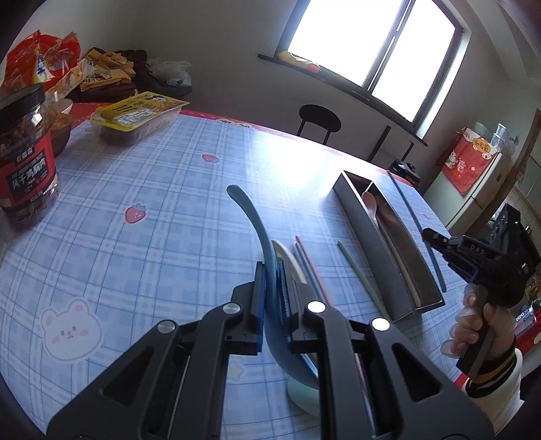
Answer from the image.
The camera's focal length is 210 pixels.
Q1. Point to a green chopstick, then give the depth in cm. Return JSON.
A1. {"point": [355, 267], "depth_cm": 25}

Q2. how far is it the point at (140,176) to the black stool at (320,118)
(Unit: cm) Return JSON.
A2. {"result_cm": 104}

Q3. Find a yellow food pack. Give the pixel, then the depth in cm. Return JSON.
A3. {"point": [139, 115], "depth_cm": 27}

Q4. Does this frame include the tray? Return JSON.
A4. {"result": true}

